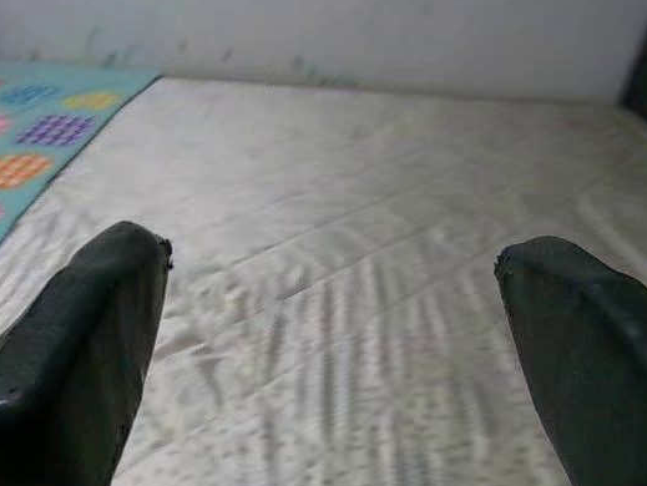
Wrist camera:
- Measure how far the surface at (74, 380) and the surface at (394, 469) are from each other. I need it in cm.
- 44.6 centimetres
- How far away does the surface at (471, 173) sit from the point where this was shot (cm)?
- 94.5 centimetres
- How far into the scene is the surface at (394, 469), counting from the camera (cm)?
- 45.6 centimetres
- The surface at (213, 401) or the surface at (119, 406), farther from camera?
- The surface at (213, 401)
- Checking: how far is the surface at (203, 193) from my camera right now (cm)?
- 81.3 centimetres
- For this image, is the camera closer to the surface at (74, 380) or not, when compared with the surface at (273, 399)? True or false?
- True
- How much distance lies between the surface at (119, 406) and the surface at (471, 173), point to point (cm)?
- 93.3 centimetres
